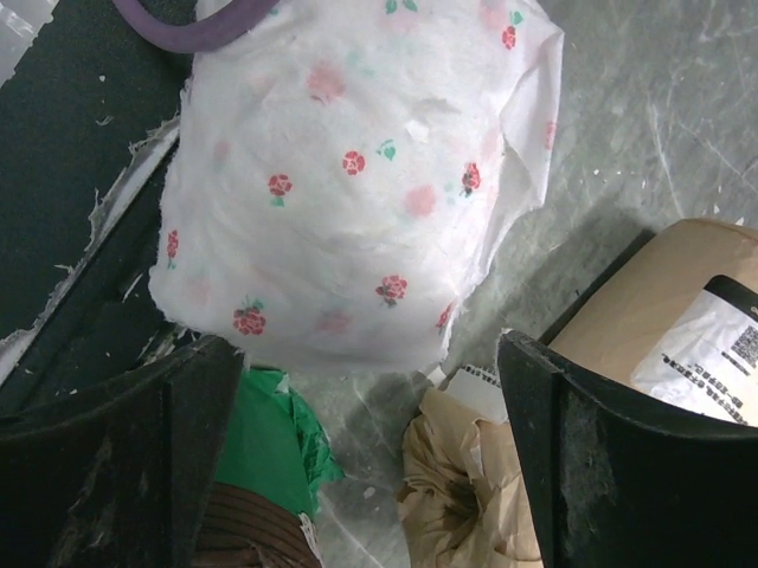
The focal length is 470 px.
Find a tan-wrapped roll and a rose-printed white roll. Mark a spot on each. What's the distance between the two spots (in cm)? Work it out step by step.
Tan-wrapped roll: pixel (468, 503), depth ≈ 24.0 cm
Rose-printed white roll: pixel (345, 178), depth ≈ 11.8 cm
Offset in the image plane ≈ 15.1 cm
Depth offset = 24.0 − 11.8 = 12.2 cm
Total distance = √(offset in the image plane² + depth offset²) = √(15.1² + 12.2²) = 19.4 cm
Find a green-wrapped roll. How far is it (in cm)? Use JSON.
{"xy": [267, 450], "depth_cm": 18.9}
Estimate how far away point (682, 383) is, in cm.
21.0
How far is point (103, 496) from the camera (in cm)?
7.9
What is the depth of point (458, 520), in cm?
23.3
